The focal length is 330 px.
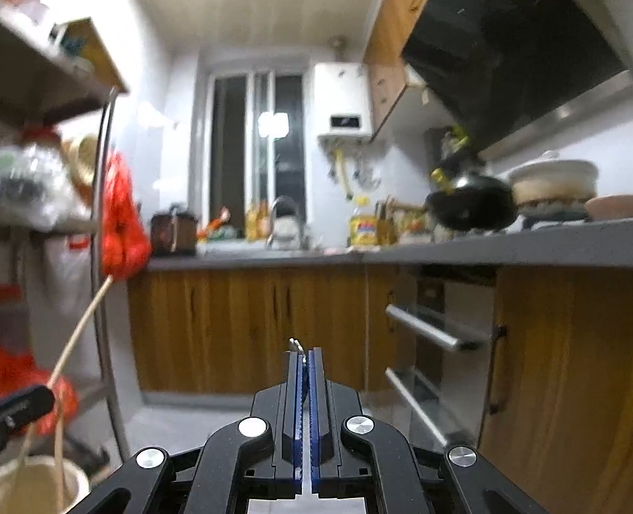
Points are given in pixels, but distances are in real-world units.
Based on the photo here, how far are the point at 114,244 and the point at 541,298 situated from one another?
144.2cm

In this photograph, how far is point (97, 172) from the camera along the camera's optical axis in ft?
2.353

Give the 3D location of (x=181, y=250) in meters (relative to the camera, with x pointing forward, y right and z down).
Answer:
(1.651, -0.715, -0.040)

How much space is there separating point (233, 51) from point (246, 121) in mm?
605

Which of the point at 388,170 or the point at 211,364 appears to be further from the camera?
the point at 388,170

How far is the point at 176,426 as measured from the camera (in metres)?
1.312

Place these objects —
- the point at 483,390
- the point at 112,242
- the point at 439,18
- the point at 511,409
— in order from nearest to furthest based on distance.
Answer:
the point at 511,409, the point at 483,390, the point at 439,18, the point at 112,242

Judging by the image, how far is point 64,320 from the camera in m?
0.944

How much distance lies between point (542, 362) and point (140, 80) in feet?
7.057

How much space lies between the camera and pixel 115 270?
1.227 metres

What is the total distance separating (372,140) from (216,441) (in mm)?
2192

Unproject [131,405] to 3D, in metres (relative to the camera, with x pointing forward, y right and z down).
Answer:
(1.378, -0.956, 0.753)

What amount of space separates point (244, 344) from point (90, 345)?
0.728 metres

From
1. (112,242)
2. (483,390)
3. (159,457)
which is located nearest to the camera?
(159,457)

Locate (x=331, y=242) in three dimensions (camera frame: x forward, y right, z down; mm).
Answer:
(2079, 96, -93)

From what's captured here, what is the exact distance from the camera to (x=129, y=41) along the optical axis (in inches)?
51.90

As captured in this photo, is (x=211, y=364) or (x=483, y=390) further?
(x=211, y=364)

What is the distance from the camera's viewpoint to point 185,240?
1677 mm

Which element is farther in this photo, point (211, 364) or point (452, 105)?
point (211, 364)

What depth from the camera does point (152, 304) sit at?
1.497m

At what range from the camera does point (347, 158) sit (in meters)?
2.102

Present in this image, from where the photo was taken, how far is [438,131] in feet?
5.689

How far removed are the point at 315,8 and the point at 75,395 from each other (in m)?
2.338
